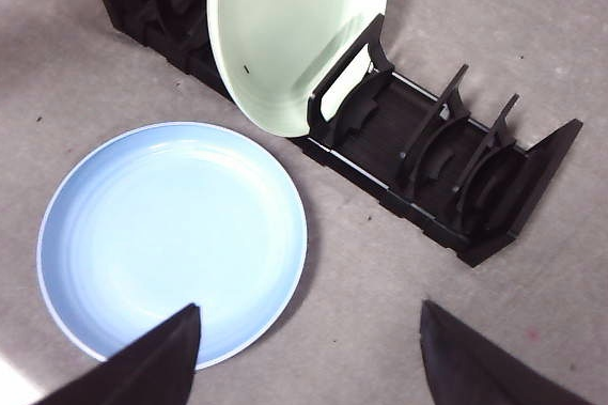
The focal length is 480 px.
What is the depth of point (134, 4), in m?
0.427
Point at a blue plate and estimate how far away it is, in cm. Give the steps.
Position in the image: (178, 214)
Opposite edges: (39, 233), (305, 253)
Size in pixels = sqrt((305 - 39)**2 + (253 - 233)**2) = 267 px
True size ~ 20.0 cm
Depth = focal length * true size / size in pixels = 480 * 20.0 / 267 = 36.0 cm
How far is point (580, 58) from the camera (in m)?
0.497
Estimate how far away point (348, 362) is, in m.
0.369
